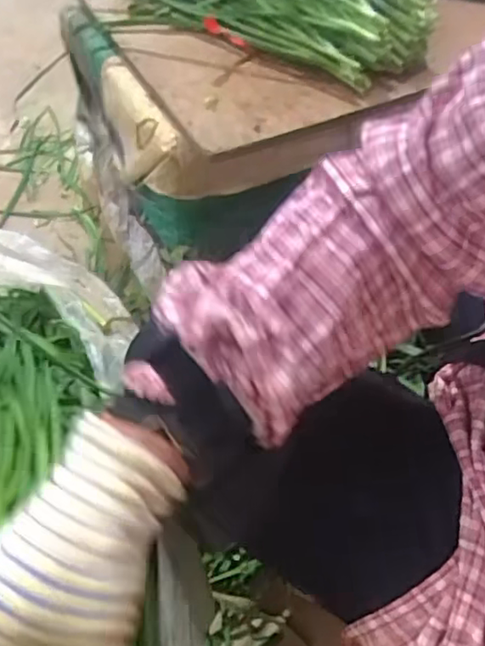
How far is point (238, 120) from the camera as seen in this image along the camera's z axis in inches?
22.37

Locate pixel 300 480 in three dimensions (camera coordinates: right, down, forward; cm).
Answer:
(3.9, 10.5, 41.0)

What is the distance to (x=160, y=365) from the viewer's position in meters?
0.298

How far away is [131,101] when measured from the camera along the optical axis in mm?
609

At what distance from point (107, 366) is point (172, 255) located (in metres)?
0.200

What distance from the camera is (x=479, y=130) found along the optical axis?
26.8 centimetres

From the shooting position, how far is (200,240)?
26.51 inches

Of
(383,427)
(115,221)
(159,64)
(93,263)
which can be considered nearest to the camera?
(383,427)

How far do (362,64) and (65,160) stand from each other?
0.645 meters

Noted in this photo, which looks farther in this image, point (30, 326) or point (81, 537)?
point (30, 326)

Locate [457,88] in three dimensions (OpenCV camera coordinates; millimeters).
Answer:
(105, -114, 291)

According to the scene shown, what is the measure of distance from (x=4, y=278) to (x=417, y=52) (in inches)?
17.79

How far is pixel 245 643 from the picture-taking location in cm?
66.5

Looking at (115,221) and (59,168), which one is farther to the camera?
(59,168)

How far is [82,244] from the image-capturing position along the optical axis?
97.9cm

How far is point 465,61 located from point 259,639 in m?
0.607

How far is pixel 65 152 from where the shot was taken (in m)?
1.058

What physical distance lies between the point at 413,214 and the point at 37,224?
82.8cm

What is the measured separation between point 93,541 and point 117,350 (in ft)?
0.920

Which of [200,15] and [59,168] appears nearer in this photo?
[200,15]

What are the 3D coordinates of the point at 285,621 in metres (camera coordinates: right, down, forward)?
(0.047, 0.325, 0.669)

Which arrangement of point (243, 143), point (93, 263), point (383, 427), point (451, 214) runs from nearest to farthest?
1. point (451, 214)
2. point (383, 427)
3. point (243, 143)
4. point (93, 263)

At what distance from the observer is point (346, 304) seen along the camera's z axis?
0.311m
